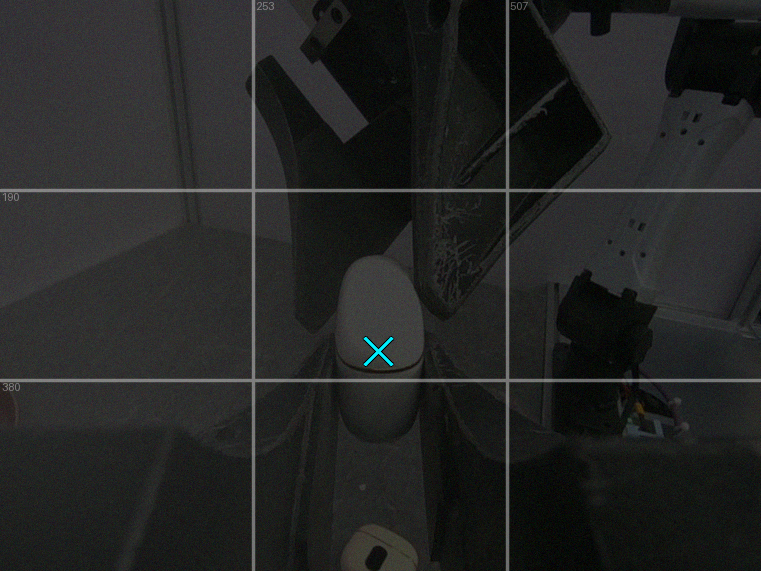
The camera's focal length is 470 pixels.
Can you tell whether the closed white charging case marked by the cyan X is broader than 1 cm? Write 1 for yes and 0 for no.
1
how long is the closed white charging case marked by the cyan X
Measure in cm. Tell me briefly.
5.0 cm.
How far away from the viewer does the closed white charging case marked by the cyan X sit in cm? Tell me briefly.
The depth is 11.1 cm.
